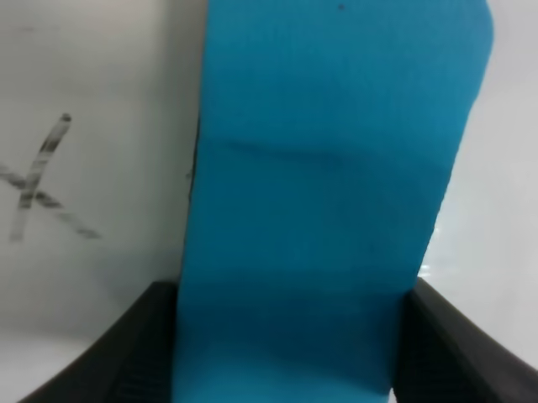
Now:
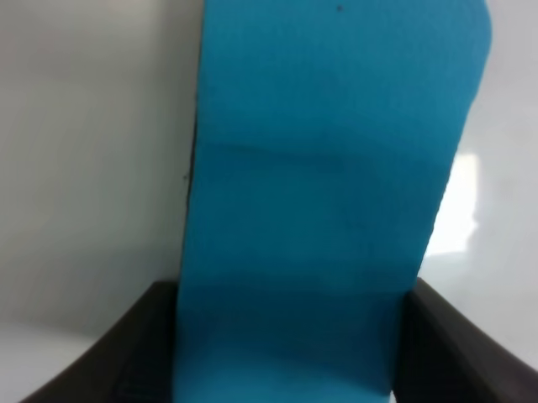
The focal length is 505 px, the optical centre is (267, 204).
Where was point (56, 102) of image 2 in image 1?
out of view
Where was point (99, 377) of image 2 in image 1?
on the gripper
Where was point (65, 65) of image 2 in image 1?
out of view
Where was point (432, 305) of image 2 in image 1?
on the gripper
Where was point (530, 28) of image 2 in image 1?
out of view
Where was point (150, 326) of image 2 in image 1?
on the gripper
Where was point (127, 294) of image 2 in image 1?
on the gripper
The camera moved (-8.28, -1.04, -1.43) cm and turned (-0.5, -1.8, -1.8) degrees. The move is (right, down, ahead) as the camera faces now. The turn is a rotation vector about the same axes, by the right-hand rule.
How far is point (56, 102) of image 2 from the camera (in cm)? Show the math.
Same point in image 1: out of view, so can't triangulate
Depth by eye: about 10.9 cm
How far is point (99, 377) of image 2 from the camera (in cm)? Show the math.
Same point in image 1: it moves with the camera, so can't triangulate
Depth by eye: about 9.1 cm
